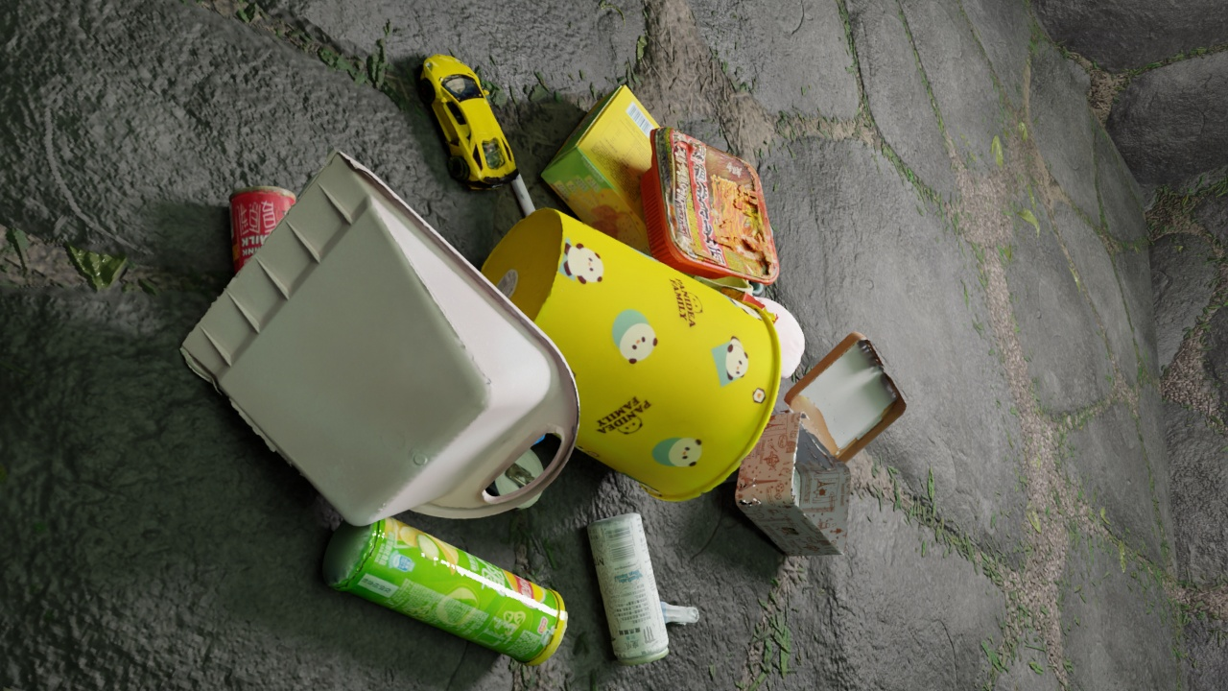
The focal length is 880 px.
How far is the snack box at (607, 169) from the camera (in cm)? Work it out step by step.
Opposite edges: (626, 85), (627, 245)
True size ≈ 19.2 cm
Apparent size = √((627 - 626)² + (245 - 85)²) = 160 px
Depth = focal length · true size / apparent size = 880 · 19.2 / 160 = 105.6 cm
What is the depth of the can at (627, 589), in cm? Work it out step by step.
Opposite edges: (613, 517), (644, 662)
True size ≈ 15.5 cm
Apparent size = √((644 - 613)² + (662 - 517)²) = 148 px
Depth = focal length · true size / apparent size = 880 · 15.5 / 148 = 92.2 cm
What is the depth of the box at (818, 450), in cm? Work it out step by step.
Opposite edges: (864, 336), (775, 544)
True size ≈ 29.2 cm
Apparent size = √((864 - 775)² + (544 - 336)²) = 226 px
Depth = focal length · true size / apparent size = 880 · 29.2 / 226 = 113.7 cm
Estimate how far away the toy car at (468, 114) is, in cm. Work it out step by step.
Opposite edges: (438, 54), (490, 188)
True size ≈ 15.2 cm
Apparent size = √((490 - 438)² + (188 - 54)²) = 144 px
Depth = focal length · true size / apparent size = 880 · 15.2 / 144 = 92.9 cm
